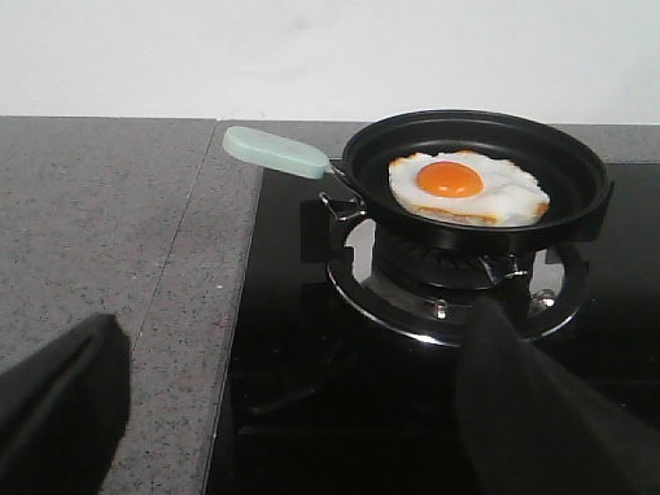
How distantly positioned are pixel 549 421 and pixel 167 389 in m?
0.312

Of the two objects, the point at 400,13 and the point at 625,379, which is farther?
the point at 400,13

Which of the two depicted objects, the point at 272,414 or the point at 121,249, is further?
the point at 121,249

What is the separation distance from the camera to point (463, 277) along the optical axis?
0.404 metres

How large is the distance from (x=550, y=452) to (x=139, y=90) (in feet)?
2.163

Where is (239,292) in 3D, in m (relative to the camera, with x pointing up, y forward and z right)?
(-0.031, 0.445, -0.064)

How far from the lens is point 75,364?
0.094 metres

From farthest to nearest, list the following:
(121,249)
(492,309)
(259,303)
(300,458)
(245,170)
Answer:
(245,170) > (121,249) > (259,303) > (300,458) > (492,309)

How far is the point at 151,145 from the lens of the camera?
2.087 feet

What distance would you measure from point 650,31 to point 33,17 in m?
0.619

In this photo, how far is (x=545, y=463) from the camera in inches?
3.55

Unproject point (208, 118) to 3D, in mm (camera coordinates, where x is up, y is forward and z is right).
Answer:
(143, 694, -135)

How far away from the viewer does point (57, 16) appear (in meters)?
0.625

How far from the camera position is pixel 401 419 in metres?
0.352

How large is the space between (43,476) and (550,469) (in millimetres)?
67

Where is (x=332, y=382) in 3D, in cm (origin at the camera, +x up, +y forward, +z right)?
(-7.8, 37.3, 0.1)

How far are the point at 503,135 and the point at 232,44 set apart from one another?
310 mm

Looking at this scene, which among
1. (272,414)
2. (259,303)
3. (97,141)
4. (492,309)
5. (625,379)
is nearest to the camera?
(492,309)

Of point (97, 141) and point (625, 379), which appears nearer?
point (625, 379)

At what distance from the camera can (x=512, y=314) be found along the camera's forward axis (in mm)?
401

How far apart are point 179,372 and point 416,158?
21.7cm

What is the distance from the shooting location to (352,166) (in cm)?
41.5

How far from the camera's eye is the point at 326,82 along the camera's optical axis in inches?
26.40
